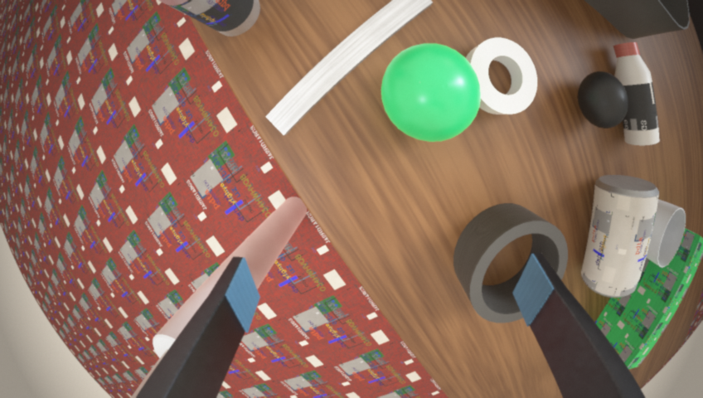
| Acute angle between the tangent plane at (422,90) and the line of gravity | 67° |
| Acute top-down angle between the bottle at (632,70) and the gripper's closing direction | 73° |
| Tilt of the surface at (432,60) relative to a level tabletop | 29° |
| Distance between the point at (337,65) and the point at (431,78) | 3 inches |
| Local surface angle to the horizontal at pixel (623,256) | 41° |
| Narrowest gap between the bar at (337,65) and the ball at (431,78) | 1 inch |
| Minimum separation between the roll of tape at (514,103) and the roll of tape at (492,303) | 3 inches |
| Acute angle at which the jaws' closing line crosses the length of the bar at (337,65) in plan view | 42° |
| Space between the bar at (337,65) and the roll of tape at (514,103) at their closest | 2 inches |
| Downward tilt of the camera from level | 74° |
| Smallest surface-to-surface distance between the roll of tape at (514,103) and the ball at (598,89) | 2 inches |
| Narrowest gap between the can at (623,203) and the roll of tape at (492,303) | 2 inches |
